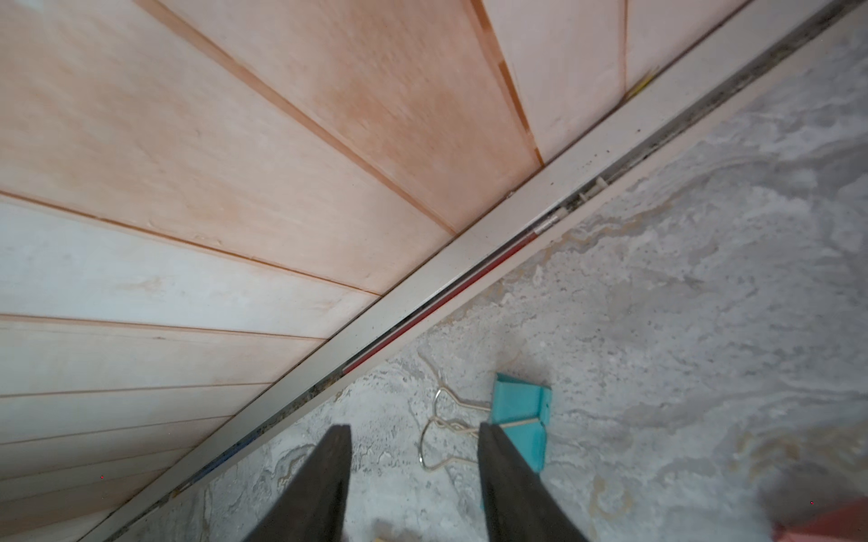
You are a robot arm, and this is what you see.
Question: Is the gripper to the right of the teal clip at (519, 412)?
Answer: No

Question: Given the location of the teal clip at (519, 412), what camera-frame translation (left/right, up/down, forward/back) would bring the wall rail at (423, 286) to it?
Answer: 0.042 metres right, 0.050 metres down, 0.063 metres back

